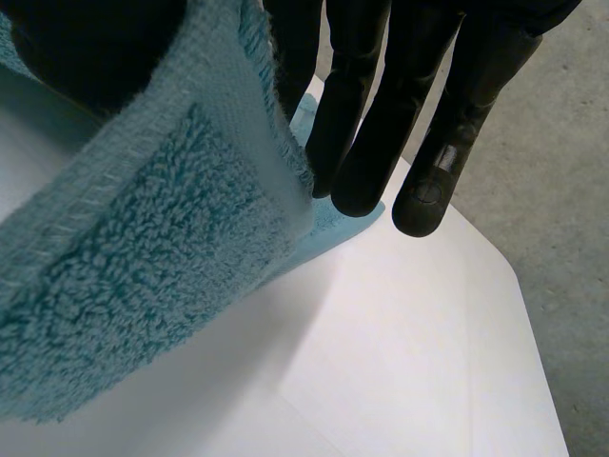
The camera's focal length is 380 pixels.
Which of these two is further from the camera: point column 461, row 426, point column 420, row 142?
=> point column 420, row 142
Which of these two is further from the camera: point column 322, row 241, point column 470, row 193?
=> point column 470, row 193
Which of these two is further from the camera: point column 329, row 344, point column 590, row 406?
=> point column 590, row 406
Point column 195, row 372 — depth? (in millimeters)
=> 153
Measure point column 195, row 372 to point column 590, row 406, straight line. (in millimeters)
=> 832
Between point column 329, row 344 and point column 322, row 241, how far is it? (in millimeters)
=> 78
